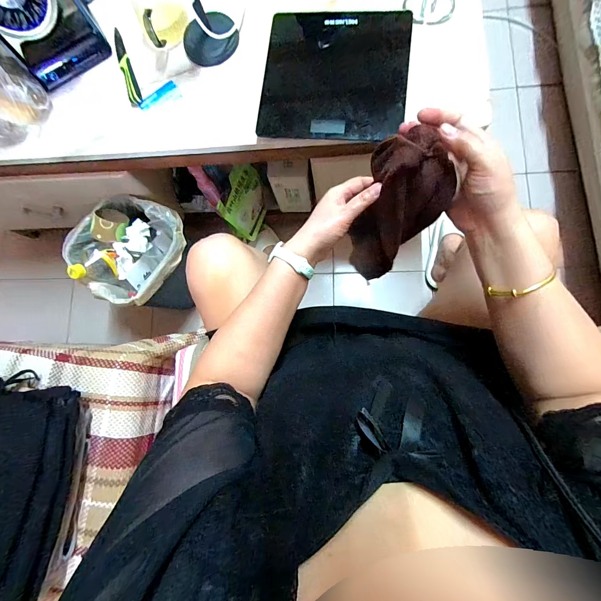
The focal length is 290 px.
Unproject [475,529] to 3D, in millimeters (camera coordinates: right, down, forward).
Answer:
(116, 151, 193)

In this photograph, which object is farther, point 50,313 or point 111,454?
point 50,313

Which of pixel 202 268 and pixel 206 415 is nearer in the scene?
pixel 206 415

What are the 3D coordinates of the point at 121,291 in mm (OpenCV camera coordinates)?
(-450, -23, 739)

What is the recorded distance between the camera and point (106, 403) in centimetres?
55.9

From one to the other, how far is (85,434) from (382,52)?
0.869 m

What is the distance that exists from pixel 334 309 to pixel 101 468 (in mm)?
522

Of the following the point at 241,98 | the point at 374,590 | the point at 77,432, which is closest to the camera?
the point at 374,590

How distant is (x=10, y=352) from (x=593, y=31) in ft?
4.930

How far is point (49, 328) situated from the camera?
1.149m

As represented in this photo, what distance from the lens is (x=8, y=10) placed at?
0.508 m

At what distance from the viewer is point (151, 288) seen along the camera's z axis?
0.686 m

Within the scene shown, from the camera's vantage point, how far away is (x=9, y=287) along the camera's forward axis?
3.506ft

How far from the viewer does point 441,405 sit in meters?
0.262

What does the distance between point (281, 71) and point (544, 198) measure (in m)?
0.875

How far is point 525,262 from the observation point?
0.314m

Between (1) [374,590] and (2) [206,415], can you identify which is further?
(2) [206,415]

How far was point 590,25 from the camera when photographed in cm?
71.3

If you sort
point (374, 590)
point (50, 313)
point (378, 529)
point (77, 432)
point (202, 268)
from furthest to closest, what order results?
1. point (50, 313)
2. point (77, 432)
3. point (202, 268)
4. point (378, 529)
5. point (374, 590)

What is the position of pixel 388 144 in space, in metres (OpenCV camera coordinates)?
(0.102, -0.180, 0.338)

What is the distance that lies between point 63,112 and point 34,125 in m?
0.062

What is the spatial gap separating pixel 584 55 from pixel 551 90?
0.269m

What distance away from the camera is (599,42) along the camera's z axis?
0.694m
